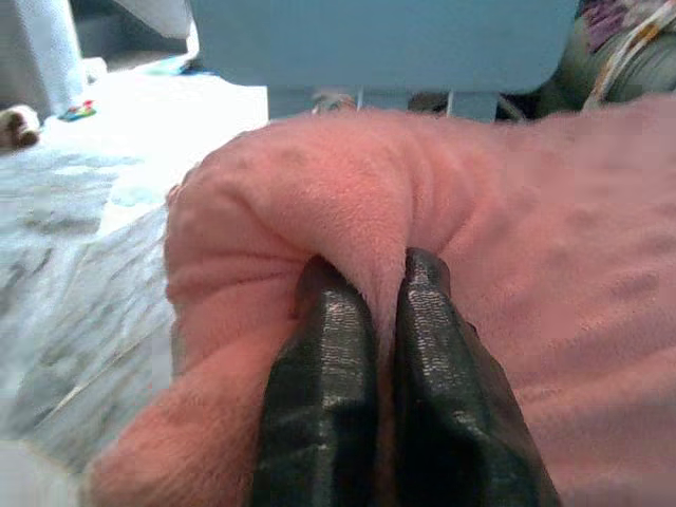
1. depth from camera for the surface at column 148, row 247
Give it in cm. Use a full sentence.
Along the camera's viewing axis, the surface at column 148, row 247 is 96.6 cm out.
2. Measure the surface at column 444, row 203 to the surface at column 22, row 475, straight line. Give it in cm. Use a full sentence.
In the real scene, the surface at column 444, row 203 and the surface at column 22, row 475 are separated by 70.5 cm, point to point.
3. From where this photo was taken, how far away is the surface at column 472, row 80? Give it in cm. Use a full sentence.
The depth of the surface at column 472, row 80 is 41.1 cm.
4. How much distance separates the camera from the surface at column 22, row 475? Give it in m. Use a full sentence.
The camera sees the surface at column 22, row 475 at a depth of 0.566 m.
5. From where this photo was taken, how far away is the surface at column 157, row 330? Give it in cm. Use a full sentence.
The surface at column 157, row 330 lies at roughly 77.9 cm from the camera.
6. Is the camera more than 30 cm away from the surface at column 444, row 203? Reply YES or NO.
NO
